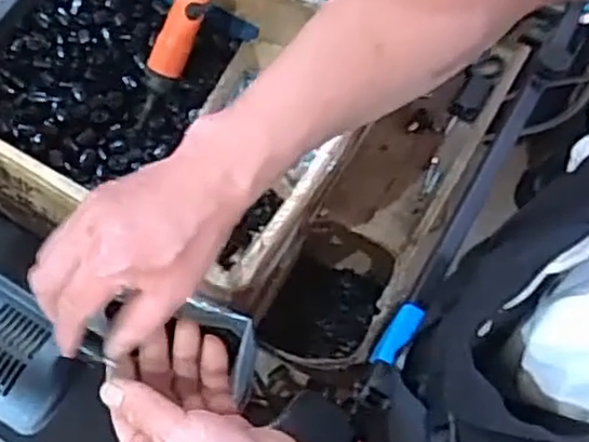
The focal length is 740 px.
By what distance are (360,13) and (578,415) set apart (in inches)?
9.92

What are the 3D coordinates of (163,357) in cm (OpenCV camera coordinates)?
(-9.3, 9.6, 51.3)

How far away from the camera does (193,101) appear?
904 millimetres

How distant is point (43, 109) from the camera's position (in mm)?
868

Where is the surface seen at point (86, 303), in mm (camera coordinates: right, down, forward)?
(-129, 51, 445)

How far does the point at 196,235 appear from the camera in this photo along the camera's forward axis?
45.9 centimetres

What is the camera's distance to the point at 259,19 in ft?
2.893

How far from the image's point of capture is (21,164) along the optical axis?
2.240ft

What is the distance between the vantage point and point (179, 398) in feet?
1.686

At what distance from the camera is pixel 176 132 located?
889 mm

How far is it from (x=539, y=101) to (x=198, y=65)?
384 millimetres

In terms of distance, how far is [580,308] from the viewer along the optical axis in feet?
1.177

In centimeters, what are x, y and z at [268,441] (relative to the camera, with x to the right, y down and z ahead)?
(-1.9, 14.0, 47.5)

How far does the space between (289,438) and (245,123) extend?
0.204m

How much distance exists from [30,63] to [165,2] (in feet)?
0.614

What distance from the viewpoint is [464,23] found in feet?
1.592
